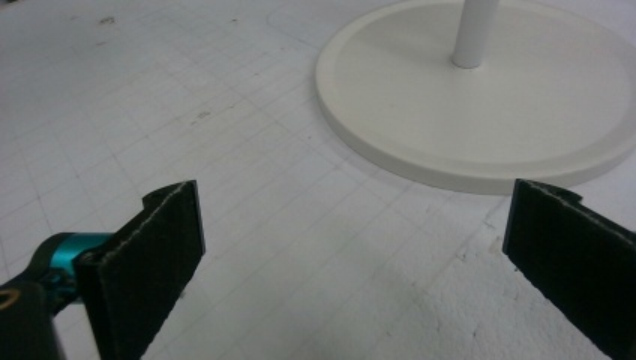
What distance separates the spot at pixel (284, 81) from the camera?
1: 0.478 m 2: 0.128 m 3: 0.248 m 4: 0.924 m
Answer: 3
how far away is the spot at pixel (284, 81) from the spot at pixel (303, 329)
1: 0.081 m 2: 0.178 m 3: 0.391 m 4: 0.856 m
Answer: 2
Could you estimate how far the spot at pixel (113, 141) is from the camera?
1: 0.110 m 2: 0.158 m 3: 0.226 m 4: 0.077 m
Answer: 3
